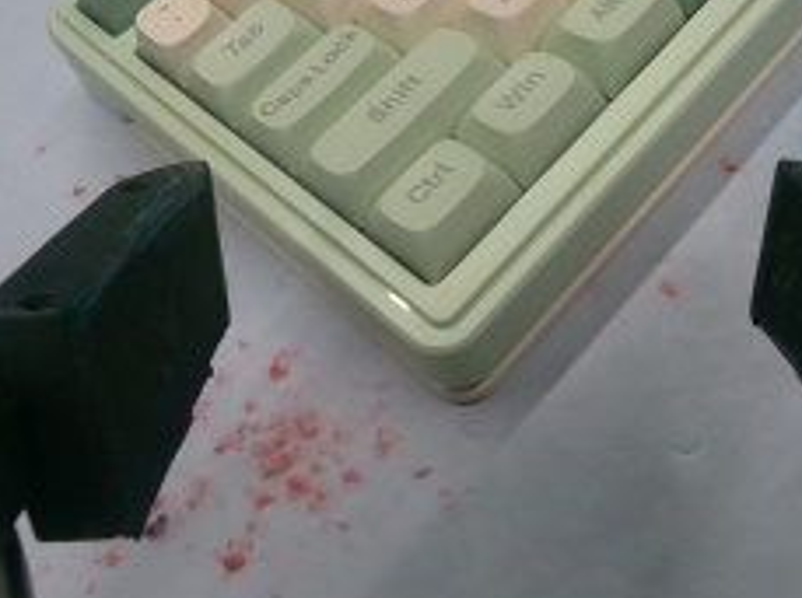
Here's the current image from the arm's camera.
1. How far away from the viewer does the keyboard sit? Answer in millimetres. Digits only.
141
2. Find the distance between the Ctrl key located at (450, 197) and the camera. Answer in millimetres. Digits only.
125
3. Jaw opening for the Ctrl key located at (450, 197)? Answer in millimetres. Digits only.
21
